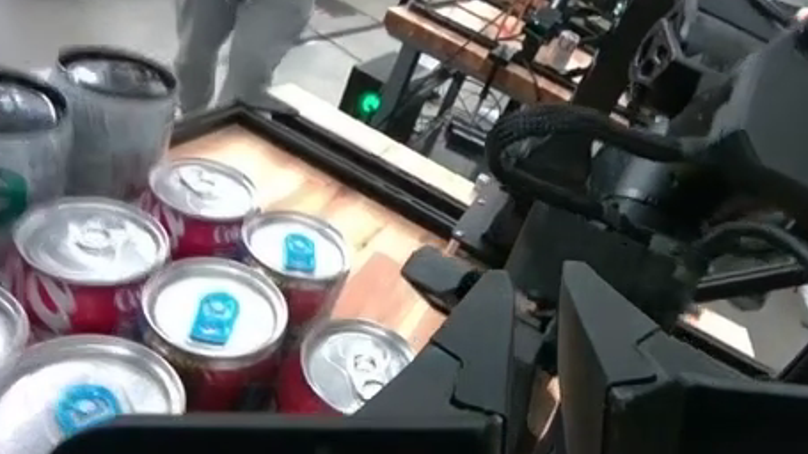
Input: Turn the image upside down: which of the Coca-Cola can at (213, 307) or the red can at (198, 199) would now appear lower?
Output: The red can
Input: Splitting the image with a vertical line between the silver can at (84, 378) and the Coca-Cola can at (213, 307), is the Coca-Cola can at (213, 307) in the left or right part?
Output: Right
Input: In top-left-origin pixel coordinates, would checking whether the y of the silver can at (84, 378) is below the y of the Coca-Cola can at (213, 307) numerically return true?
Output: No
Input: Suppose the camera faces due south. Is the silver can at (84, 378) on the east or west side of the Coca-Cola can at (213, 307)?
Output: East
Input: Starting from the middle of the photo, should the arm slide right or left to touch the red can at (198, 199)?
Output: Left
